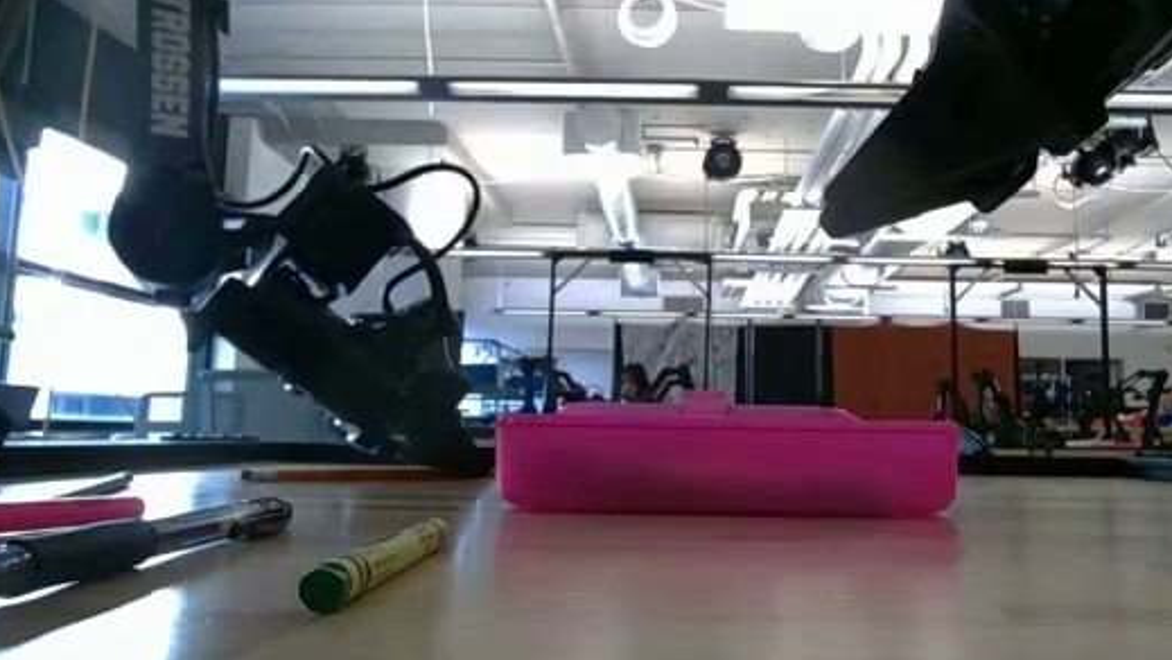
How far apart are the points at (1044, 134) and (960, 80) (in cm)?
3.3
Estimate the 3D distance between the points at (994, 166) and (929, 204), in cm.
2.8
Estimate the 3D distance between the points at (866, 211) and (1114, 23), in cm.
9.9
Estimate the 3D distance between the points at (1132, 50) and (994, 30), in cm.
4.5
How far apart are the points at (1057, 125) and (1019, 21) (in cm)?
3.4
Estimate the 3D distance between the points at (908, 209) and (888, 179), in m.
0.037
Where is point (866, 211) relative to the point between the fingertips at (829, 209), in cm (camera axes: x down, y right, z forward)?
-0.1, 1.6, 0.8
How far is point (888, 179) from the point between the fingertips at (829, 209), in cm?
2.8
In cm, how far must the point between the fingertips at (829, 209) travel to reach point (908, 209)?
3.5
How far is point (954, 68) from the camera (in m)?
0.249
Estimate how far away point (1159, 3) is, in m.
0.178
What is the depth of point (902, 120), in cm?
25.4
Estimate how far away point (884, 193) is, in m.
0.259
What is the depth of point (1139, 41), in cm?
19.1
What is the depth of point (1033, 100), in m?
0.235
